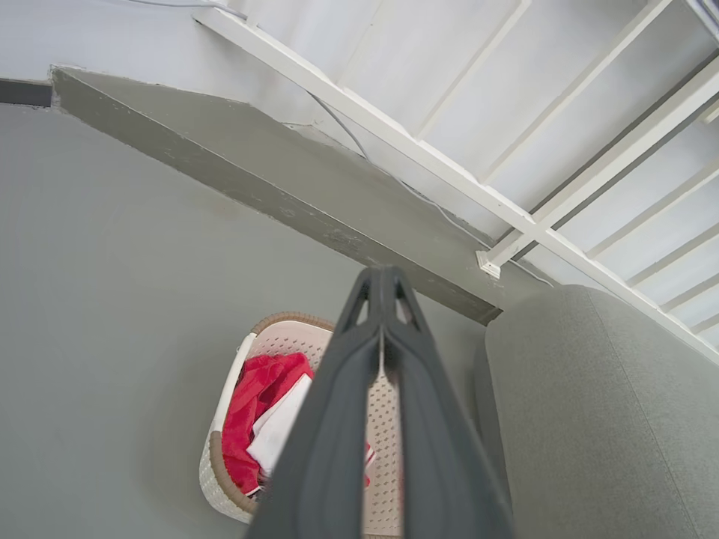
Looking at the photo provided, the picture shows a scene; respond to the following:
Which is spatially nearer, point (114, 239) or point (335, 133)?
point (114, 239)

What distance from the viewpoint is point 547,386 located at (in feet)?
1.823

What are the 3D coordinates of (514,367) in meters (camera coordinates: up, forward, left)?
(-0.169, 0.626, -0.267)

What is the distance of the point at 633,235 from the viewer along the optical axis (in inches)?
38.22

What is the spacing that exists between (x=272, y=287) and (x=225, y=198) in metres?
0.214

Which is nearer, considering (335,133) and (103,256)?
(103,256)

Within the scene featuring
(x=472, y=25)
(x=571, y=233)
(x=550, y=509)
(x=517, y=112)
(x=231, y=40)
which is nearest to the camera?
(x=550, y=509)

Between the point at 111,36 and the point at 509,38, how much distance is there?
818 millimetres

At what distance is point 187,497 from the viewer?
0.409m

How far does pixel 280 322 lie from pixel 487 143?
831 mm

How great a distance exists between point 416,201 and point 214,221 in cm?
55.8

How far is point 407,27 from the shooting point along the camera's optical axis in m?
0.825

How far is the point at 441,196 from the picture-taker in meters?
1.091

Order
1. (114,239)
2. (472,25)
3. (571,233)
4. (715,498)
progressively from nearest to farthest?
(715,498)
(114,239)
(472,25)
(571,233)

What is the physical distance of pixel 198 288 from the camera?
0.571 m

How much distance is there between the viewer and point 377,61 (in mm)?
881

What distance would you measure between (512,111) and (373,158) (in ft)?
1.288

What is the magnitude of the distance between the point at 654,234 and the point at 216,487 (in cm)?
118.1

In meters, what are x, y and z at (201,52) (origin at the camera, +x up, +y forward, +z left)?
(0.424, 0.689, 0.307)

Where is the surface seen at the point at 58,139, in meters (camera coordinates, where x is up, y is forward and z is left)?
(0.217, 0.589, 0.503)

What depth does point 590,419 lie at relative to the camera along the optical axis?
481 mm

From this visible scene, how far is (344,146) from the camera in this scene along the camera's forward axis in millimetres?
982
